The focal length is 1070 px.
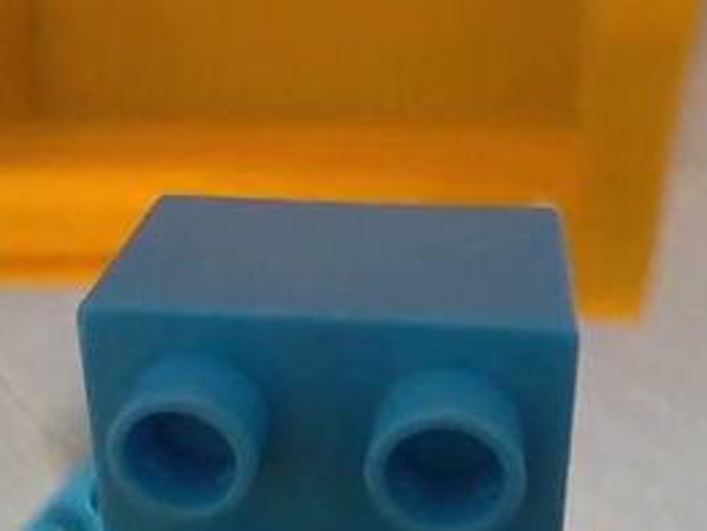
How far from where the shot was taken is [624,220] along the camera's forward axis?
12.9cm

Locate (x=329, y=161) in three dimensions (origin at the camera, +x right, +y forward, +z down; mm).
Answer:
(-3, 148, -15)

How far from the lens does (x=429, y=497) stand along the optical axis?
6.6 cm

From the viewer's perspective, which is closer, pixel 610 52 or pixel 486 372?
pixel 486 372

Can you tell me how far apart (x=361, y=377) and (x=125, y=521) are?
20 millimetres

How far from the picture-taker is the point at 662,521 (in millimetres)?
188

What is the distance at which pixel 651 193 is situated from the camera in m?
0.123

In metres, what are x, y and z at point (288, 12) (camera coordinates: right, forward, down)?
(-0.011, 0.181, -0.044)

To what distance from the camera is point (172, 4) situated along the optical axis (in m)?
0.185

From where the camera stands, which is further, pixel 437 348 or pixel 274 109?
pixel 274 109

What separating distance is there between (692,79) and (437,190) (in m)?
0.058

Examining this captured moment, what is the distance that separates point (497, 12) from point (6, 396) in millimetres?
124

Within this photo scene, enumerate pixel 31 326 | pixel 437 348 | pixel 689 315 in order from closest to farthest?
pixel 437 348
pixel 689 315
pixel 31 326

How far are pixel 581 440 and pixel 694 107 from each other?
6.0 cm

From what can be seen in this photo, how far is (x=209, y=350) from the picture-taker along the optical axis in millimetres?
66

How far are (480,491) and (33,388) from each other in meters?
0.165

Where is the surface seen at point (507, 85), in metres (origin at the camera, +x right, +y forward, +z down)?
(0.025, 0.175, -0.030)

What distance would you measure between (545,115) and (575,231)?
4.7 cm

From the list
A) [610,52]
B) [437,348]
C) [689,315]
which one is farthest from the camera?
[689,315]

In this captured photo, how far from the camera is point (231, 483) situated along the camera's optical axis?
0.065m

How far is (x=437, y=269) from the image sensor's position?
7.0 centimetres

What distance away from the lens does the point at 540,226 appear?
0.077 m
